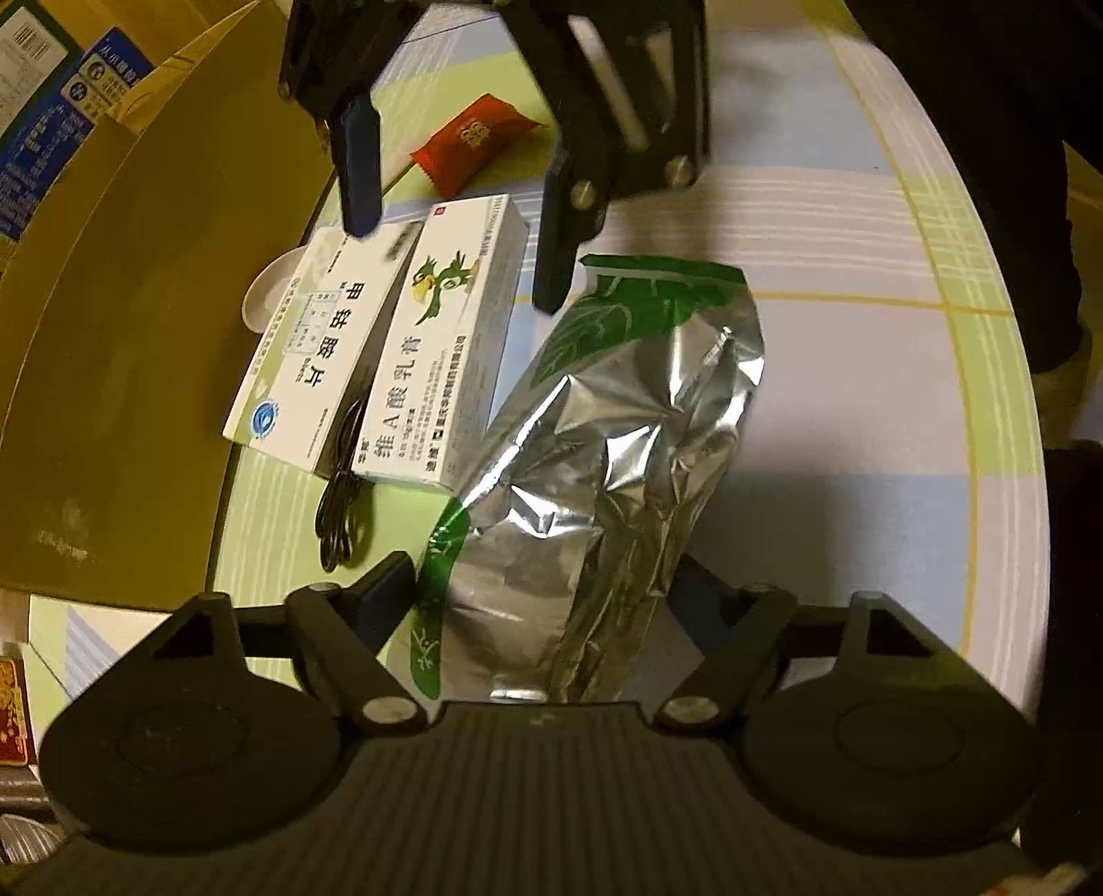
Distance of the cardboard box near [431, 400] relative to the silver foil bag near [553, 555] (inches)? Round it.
approximately 3 in
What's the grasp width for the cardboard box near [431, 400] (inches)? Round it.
approximately 2 in
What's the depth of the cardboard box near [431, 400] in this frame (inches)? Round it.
approximately 7 in
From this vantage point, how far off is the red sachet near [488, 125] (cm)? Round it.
approximately 23 cm
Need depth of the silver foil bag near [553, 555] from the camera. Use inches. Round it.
approximately 5 in
